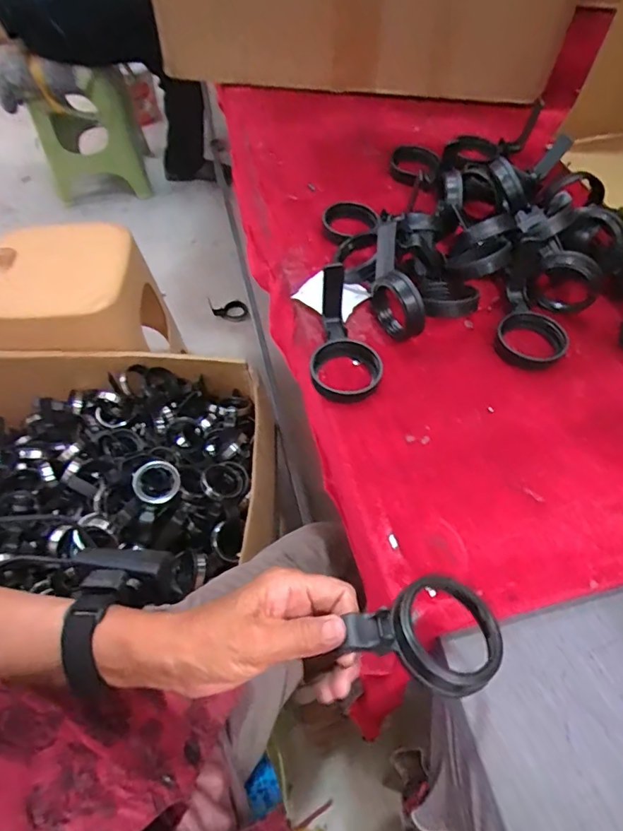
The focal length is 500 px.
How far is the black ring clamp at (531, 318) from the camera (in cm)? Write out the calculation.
Edges: (523, 281), (524, 369)
True size ≈ 9.3 cm
Size in the image = √((524 - 523)² + (369 - 281)²) = 88 px
Distance = focal length · true size / size in the image = 500 · 9.3 / 88 = 52.8 cm
